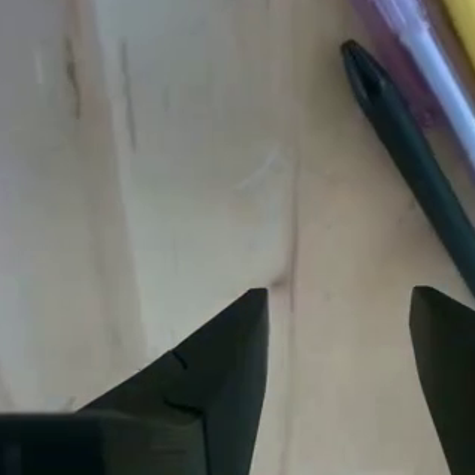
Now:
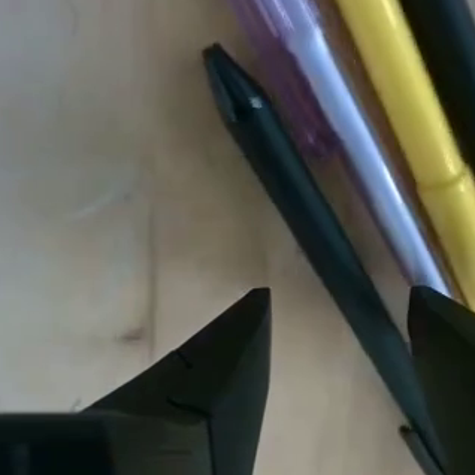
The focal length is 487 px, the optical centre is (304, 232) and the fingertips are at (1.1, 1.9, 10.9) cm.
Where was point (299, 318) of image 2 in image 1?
[412, 259]
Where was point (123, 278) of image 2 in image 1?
[271, 236]
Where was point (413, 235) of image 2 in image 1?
out of view
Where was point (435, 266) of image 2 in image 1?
out of view
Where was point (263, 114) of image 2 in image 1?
[389, 92]
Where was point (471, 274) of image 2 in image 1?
out of view
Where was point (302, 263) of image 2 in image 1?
[417, 212]
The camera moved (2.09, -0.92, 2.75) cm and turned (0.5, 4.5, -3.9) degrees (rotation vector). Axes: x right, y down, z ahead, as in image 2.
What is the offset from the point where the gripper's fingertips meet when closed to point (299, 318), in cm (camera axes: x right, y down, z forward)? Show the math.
Same point in image 1: (412, 259)
Lens distortion: small
Without the rotation = (412, 259) rotated by (-0.5, -4.5, 3.9) degrees = (370, 269)
Disparity in x = 370 - 299 = 71 px
Pixels from centre = 370 - 304 = 66 px
Depth = (focal length · move right - pixels from centre · move ahead) / disparity = (487 · 2.09 - 66 · 2.75) / 71 = (1017.83 - 181.5) / 71 = 836.33 / 71 = 11.8 cm
Right of the camera = (x - centre x) · depth / focal length = (299 - 304) · 11.8 / 487 = -0.1 cm
Down from the camera = (y - centre y) · depth / focal length = (318 - 232) · 11.8 / 487 = 2.1 cm
From the fingertips = (right, down, depth) - fingertips = (-0.1, 2.1, 11.8) - (1.1, 1.9, 10.9) = (-1.2, 0.2, 0.9) cm
Would the fingertips close on that exact spot? maybe
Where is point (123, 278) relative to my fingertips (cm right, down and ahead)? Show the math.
Same point in image 1: (271, 236)
Lens distortion: small
Without the rotation = (271, 236) rotated by (-0.5, -4.5, 3.9) degrees = (232, 237)
Disparity in x = 232 - 123 = 109 px
Pixels from centre = 232 - 304 = -72 px
Depth = (focal length · move right - pixels from centre · move ahead) / disparity = (487 · 2.09 - (-72) · 2.75) / 109 = (1017.83 - (-198)) / 109 = 1215.83 / 109 = 11.2 cm
Right of the camera = (x - centre x) · depth / focal length = (123 - 304) · 11.2 / 487 = -4.2 cm
Down from the camera = (y - centre y) · depth / focal length = (278 - 232) · 11.2 / 487 = 1.1 cm
From the fingertips = (right, down, depth) - fingertips = (-4.2, 1.1, 11.2) - (1.1, 1.9, 10.9) = (-5.3, -0.8, 0.3) cm
Would the fingertips close on that exact spot? no
